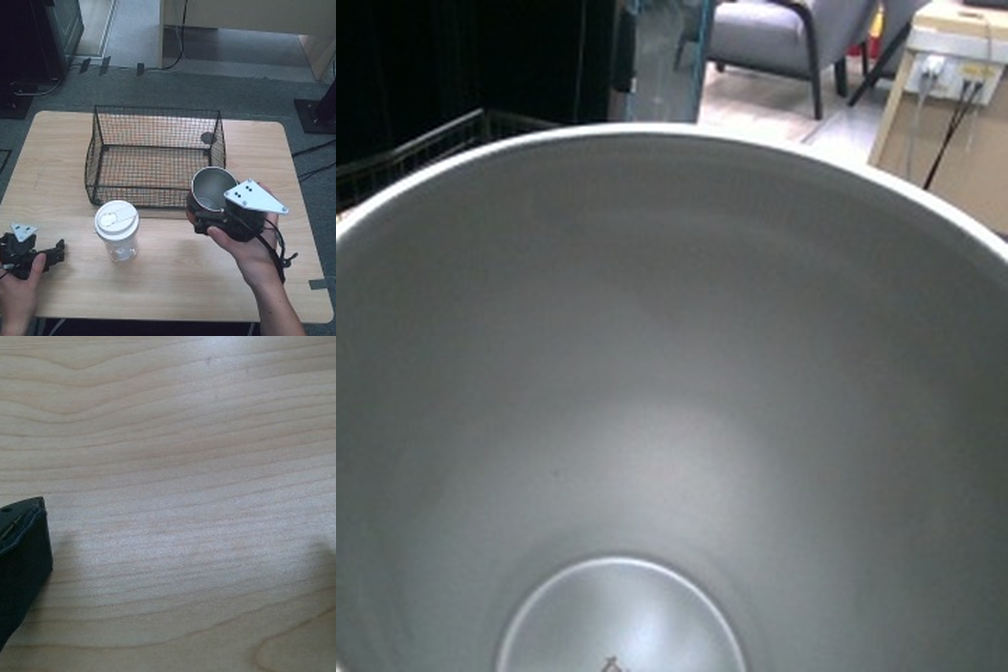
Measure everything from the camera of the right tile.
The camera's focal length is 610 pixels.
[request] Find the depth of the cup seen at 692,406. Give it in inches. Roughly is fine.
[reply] The cup seen at 692,406 sits about 6 in away.
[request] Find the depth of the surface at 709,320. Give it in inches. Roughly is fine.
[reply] The surface at 709,320 sits about 6 in away.
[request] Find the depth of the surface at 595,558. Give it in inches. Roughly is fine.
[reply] The surface at 595,558 sits about 7 in away.
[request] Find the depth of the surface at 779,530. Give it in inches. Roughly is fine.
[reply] The surface at 779,530 sits about 6 in away.
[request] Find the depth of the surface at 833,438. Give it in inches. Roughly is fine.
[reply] The surface at 833,438 sits about 5 in away.
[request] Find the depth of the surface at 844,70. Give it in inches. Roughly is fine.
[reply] The surface at 844,70 sits about 148 in away.
